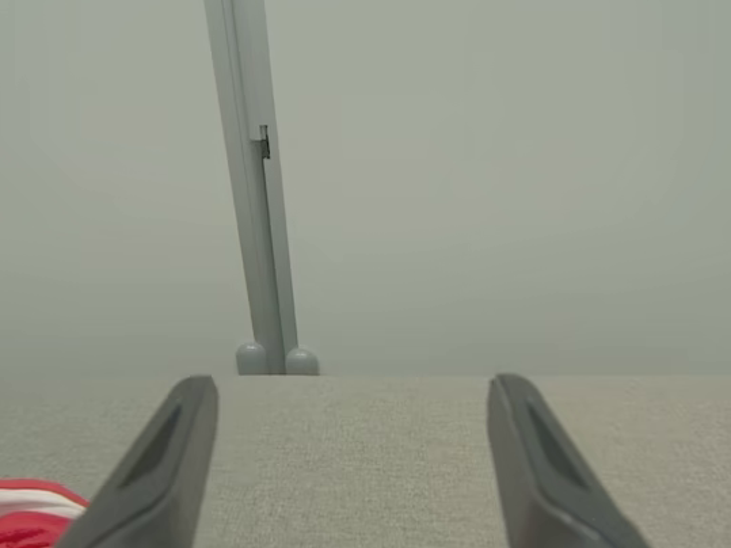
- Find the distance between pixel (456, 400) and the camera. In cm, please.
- Roughly 44.7 cm.
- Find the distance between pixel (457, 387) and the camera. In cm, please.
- Roughly 47.1 cm.
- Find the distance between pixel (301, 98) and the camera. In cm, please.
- Roughly 70.2 cm.
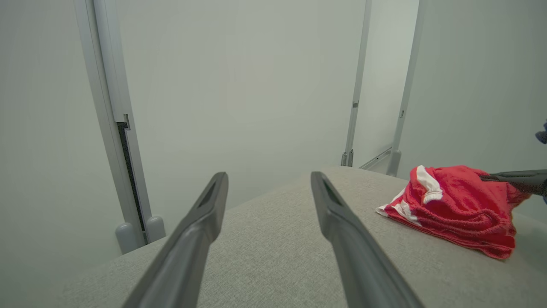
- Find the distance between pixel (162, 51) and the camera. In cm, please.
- Roughly 46.1 cm.
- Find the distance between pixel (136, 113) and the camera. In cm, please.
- Roughly 46.1 cm.
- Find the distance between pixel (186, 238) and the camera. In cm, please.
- Roughly 6.8 cm.
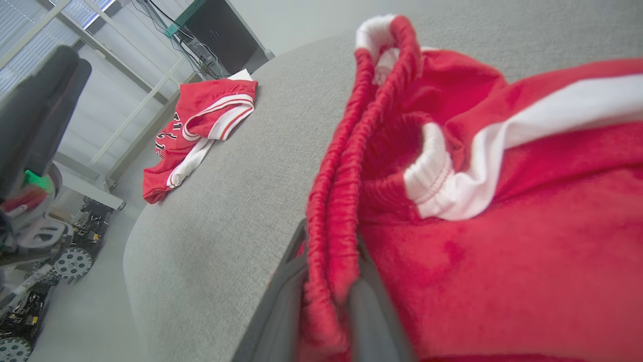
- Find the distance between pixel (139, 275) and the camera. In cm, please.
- Roughly 29.9 cm.
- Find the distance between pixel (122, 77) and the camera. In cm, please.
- Roughly 238.1 cm.
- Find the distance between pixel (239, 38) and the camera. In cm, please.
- Roughly 186.1 cm.
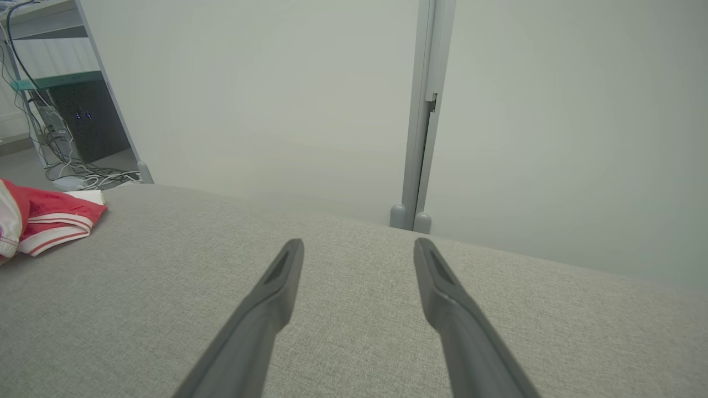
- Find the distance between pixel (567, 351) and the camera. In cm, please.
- Roughly 21.1 cm.
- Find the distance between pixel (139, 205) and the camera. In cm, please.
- Roughly 43.5 cm.
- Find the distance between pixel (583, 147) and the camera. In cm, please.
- Roughly 46.8 cm.
